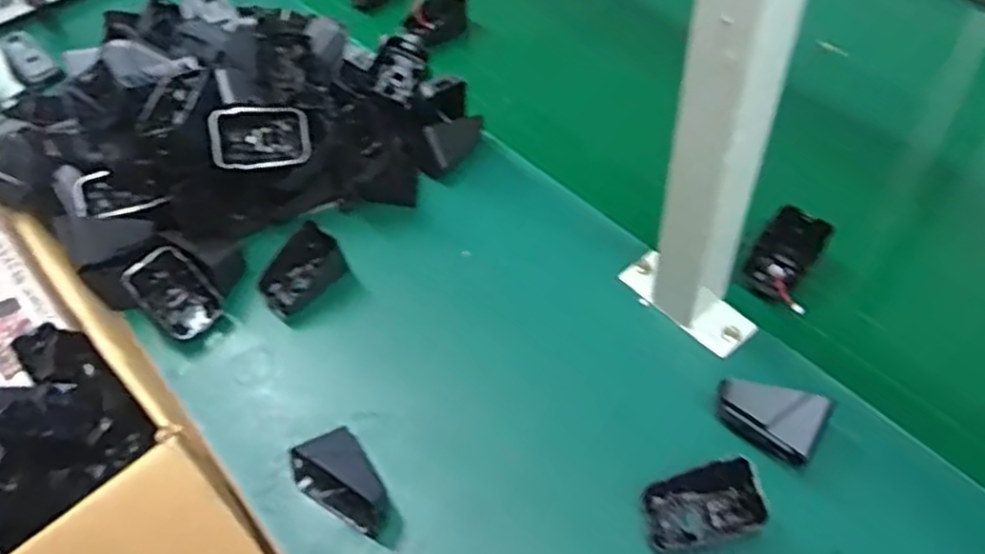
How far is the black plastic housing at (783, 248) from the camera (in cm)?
59.1
